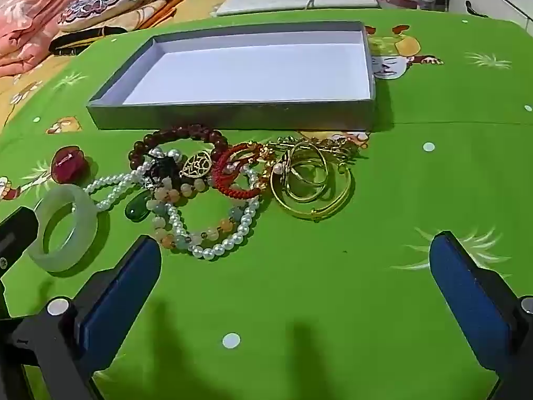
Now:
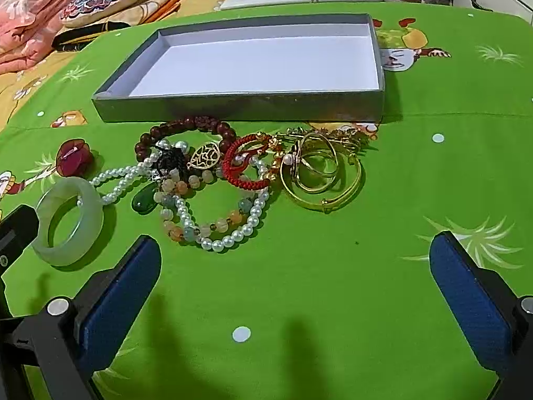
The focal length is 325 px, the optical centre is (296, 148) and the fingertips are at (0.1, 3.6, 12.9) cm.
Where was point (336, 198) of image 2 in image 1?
[325, 207]
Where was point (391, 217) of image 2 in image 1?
[380, 226]
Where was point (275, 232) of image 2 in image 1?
[265, 240]
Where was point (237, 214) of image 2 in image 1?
[228, 223]
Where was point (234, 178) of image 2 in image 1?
[225, 187]
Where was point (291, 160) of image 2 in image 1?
[281, 170]
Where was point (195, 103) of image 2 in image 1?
[188, 112]
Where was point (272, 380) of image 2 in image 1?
[276, 382]
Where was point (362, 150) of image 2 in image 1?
[352, 159]
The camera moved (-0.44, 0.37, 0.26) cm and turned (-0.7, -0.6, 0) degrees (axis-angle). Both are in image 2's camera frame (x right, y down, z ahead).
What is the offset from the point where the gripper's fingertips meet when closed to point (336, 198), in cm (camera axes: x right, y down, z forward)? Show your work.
Same point in image 1: (325, 207)
Lens distortion: small
Without the rotation = (325, 207) rotated by (0.7, 0.6, 0) degrees = (328, 203)
Parallax in x = 328 - 336 = -8 px, too small to triangulate
Depth by eye ≈ 21.2 cm
Right of the camera = (x - centre x) × depth / focal length = (336 - 296) × 21.2 / 325 = 2.6 cm
Down from the camera = (y - centre y) × depth / focal length = (198 - 148) × 21.2 / 325 = 3.3 cm
Offset = (right, down, depth) - fingertips = (2.6, 3.3, 21.2) - (0.1, 3.6, 12.9) = (2.5, -0.3, 8.3) cm
Between the fingers? no
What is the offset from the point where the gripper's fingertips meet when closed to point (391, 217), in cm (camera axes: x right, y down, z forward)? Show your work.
Same point in image 1: (380, 226)
Lens distortion: small
Without the rotation = (380, 226) rotated by (0.7, 0.6, 0) degrees = (383, 222)
Parallax in x = 383 - 391 = -8 px, too small to triangulate
Depth by eye ≈ 20.3 cm
Right of the camera ≈ 6.2 cm
Down from the camera ≈ 4.5 cm
Offset = (right, down, depth) - fingertips = (6.2, 4.5, 20.3) - (0.1, 3.6, 12.9) = (6.1, 0.9, 7.4) cm
Between the fingers? no
